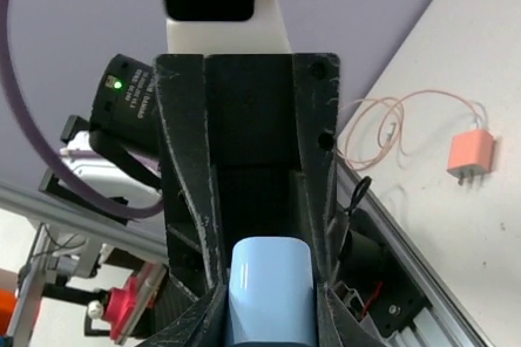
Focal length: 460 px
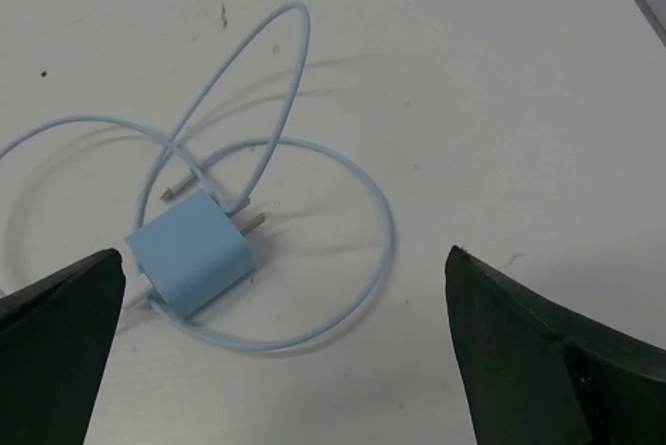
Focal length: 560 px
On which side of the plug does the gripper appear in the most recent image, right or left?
right
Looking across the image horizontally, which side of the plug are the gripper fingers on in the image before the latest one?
left
